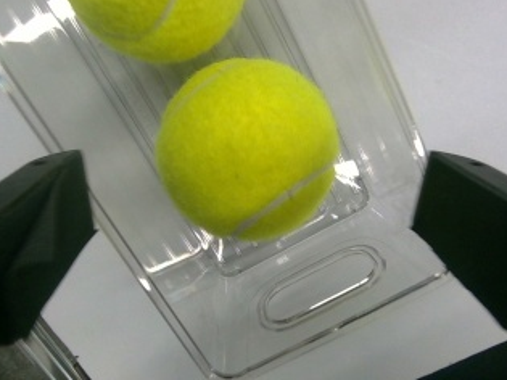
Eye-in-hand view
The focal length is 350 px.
Can the hand, opened 100 millimeters, get around the tennis ball near <248, 147>?
Yes.
